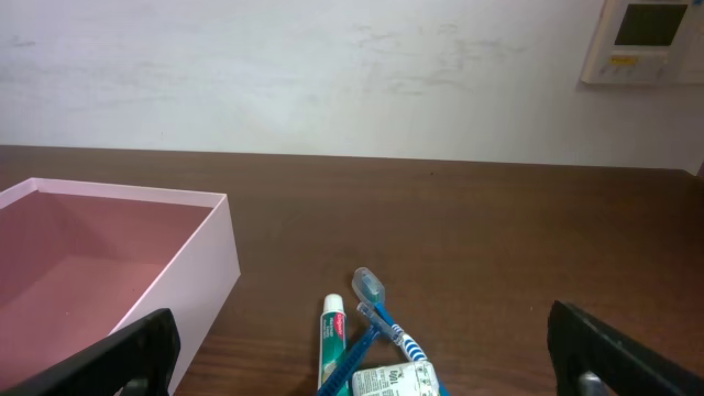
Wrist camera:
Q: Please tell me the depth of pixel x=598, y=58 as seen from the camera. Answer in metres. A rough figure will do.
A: ~0.53 m
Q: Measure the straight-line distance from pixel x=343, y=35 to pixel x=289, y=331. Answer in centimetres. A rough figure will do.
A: ~43 cm
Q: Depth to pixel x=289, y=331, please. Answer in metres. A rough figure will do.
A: ~0.30 m
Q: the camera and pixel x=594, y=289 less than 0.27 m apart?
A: No
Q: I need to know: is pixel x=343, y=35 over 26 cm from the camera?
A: Yes
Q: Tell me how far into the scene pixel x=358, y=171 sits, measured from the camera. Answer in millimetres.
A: ~584 mm
